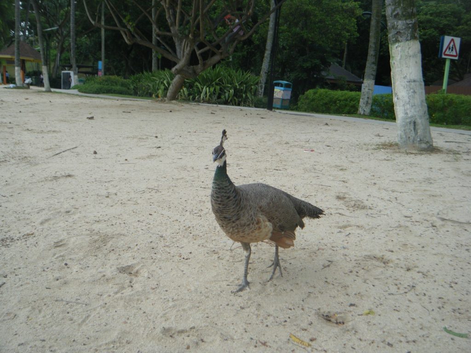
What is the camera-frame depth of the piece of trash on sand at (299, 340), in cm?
271.9
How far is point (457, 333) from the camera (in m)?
2.79
